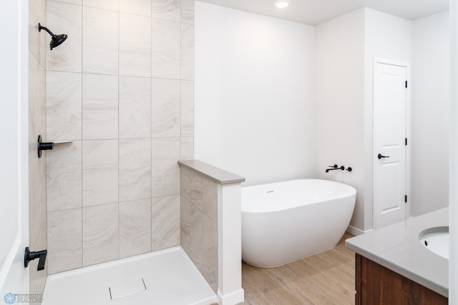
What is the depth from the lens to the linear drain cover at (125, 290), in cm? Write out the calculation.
Edge pixels: (108, 293), (145, 282)
Actual size across the view ≈ 30.5 cm
Size in pixels = √((145 − 108)² + (293 − 282)²) = 39 px
Focal length ≈ 280 px
Depth = focal length × actual size / size in pixels = 280 × 30.5 / 39 = 219.0 cm
